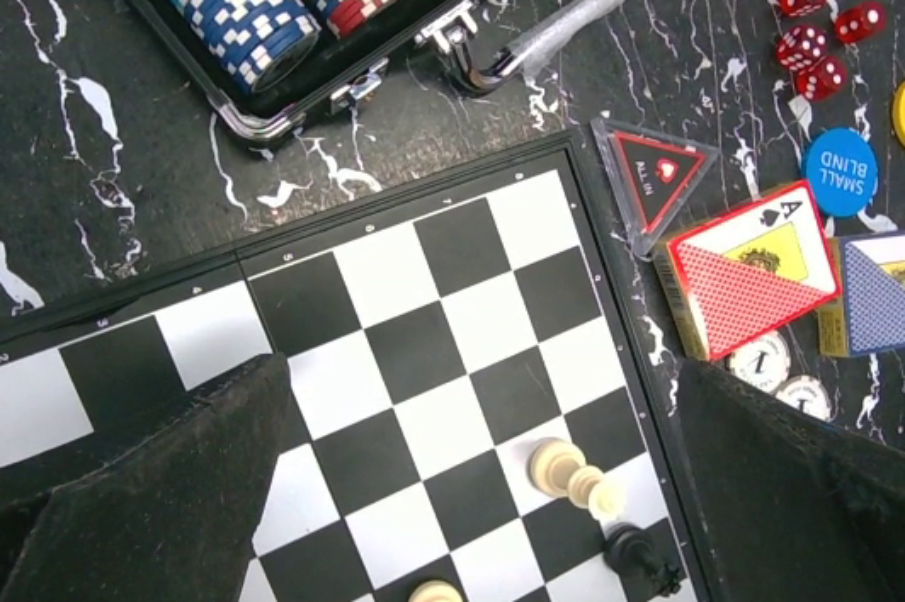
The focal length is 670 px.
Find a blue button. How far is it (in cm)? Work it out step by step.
Position in the image: (841, 172)
Endpoints: (823, 133), (861, 210)
Size in pixels = √((861 − 823)² + (210 − 133)²) = 86 px
Real size ≈ 4.9 cm
Depth = focal length × real size / size in pixels = 670 × 4.9 / 86 = 38.2 cm
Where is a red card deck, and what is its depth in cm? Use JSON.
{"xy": [752, 266], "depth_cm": 33.8}
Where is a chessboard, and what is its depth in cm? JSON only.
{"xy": [419, 339], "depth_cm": 28.7}
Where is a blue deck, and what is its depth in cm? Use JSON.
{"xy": [900, 288], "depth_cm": 36.8}
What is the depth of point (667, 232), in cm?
34.3
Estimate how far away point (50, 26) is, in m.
0.262
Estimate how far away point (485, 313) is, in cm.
29.6
